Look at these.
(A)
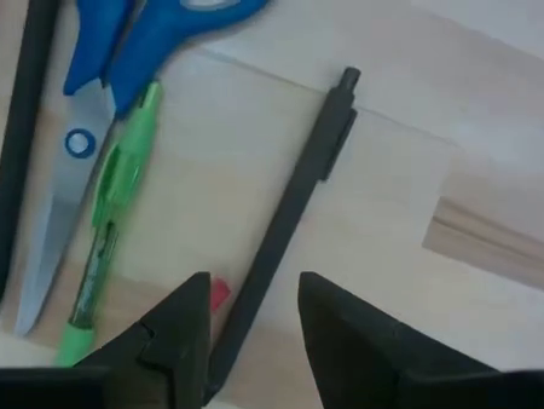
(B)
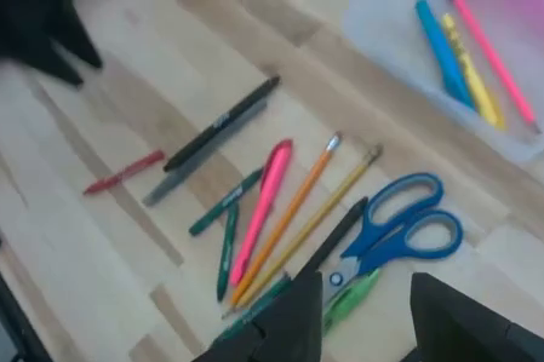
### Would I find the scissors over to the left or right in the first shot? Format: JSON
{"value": "left"}

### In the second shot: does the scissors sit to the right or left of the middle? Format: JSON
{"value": "right"}

